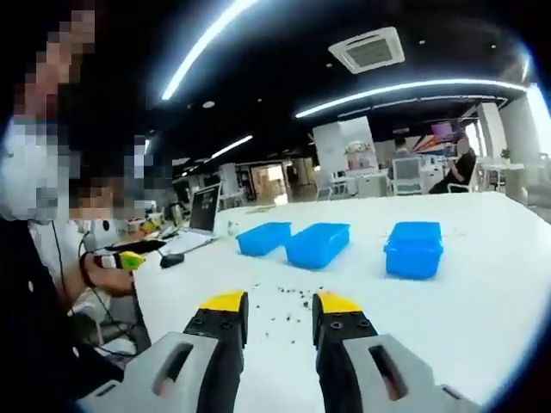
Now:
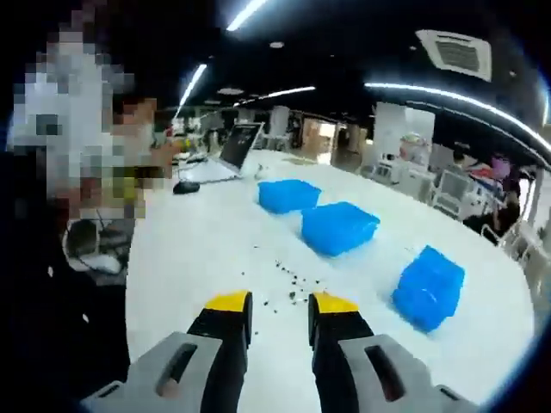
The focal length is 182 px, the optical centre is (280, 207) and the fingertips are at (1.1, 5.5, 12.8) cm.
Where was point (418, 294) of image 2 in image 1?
[407, 258]
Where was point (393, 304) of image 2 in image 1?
[389, 273]
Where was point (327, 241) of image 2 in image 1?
[313, 257]
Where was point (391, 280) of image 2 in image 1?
[379, 261]
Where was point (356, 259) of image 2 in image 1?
[343, 261]
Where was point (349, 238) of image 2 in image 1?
[330, 248]
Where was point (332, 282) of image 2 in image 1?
[332, 283]
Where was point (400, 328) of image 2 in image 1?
[405, 287]
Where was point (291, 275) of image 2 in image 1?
[296, 292]
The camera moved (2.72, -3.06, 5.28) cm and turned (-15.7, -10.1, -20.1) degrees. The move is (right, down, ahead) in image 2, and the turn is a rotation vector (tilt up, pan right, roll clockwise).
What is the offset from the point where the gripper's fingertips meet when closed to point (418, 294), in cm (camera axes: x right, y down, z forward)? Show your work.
In image 1: (407, 258)
Lens distortion: too large to triangulate
Depth ≈ 18.9 cm
Right of the camera ≈ 20.7 cm
Down from the camera ≈ 13.0 cm
From the fingertips = (right, down, depth) - fingertips = (20.7, 13.0, 18.9) - (1.1, 5.5, 12.8) = (19.6, 7.5, 6.1) cm
Is that point where the fingertips would close? no
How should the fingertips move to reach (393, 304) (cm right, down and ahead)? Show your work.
In image 1: (389, 273)
Lens distortion: too large to triangulate
Depth ≈ 22.5 cm
Right of the camera ≈ 18.7 cm
Down from the camera ≈ 15.8 cm
From the fingertips = (right, down, depth) - fingertips = (18.7, 15.8, 22.5) - (1.1, 5.5, 12.8) = (17.6, 10.3, 9.7) cm
Is that point where the fingertips would close? no
